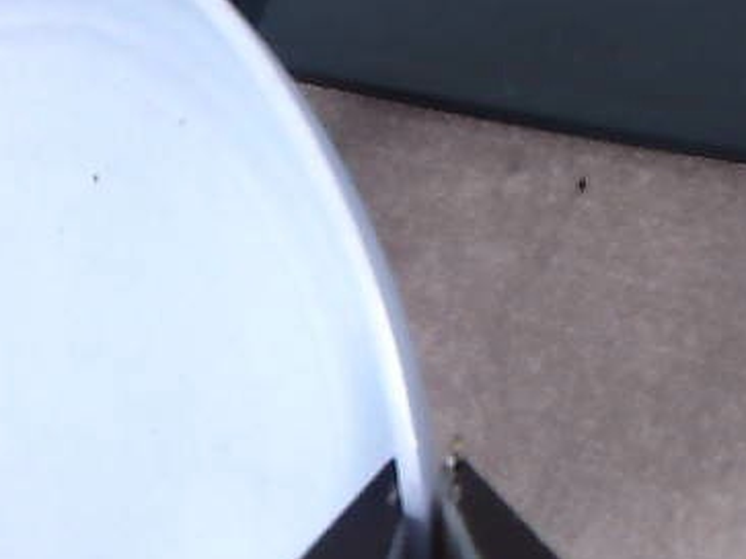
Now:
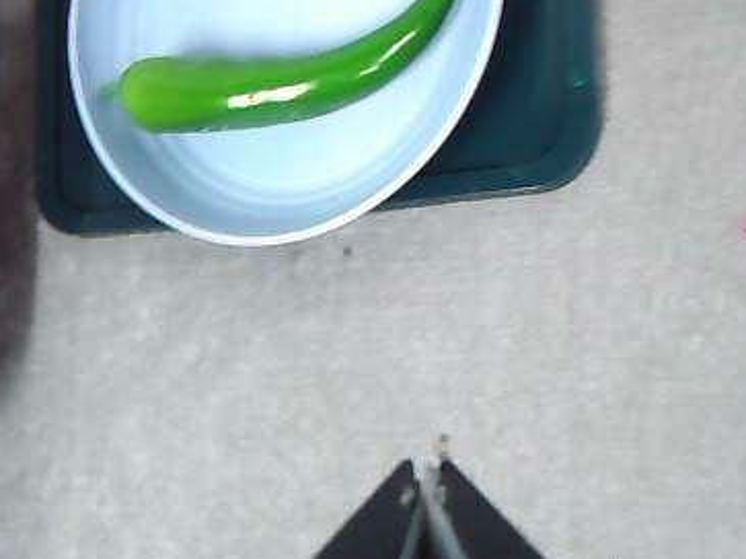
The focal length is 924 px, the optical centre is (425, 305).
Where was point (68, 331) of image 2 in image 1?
hidden
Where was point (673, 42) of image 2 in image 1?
out of view
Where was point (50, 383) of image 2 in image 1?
hidden
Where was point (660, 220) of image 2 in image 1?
out of view
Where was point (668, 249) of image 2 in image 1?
out of view
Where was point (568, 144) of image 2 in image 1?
out of view
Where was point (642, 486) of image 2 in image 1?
out of view
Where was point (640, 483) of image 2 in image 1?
out of view
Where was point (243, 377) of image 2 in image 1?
hidden
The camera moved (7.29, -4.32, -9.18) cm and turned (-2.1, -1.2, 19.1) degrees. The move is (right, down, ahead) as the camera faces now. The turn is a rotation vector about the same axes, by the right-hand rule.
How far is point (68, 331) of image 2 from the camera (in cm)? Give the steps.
Same point in image 1: hidden, so can't triangulate
Depth by eye: about 43.9 cm
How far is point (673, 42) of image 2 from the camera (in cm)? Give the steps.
Same point in image 1: out of view, so can't triangulate
Depth by eye: about 34.6 cm
